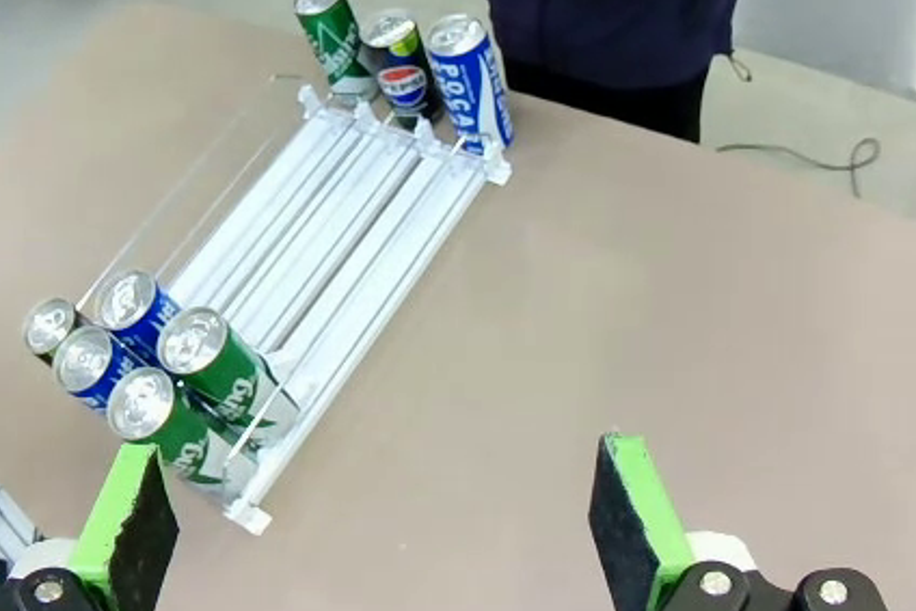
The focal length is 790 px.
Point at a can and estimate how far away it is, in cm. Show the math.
Position in the image: (456, 48)
Edges: (441, 91), (499, 74)
Size in the image = sqrt((499 - 441)**2 + (91 - 74)**2) = 60 px
Physical size ~ 5.0 cm
Depth = focal length * physical size / size in the image = 790 * 5.0 / 60 = 65.8 cm
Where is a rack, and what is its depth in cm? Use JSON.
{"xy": [327, 212], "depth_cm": 77.8}
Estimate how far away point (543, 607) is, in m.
0.479
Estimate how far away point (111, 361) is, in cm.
53.0
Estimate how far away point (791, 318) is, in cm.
51.6
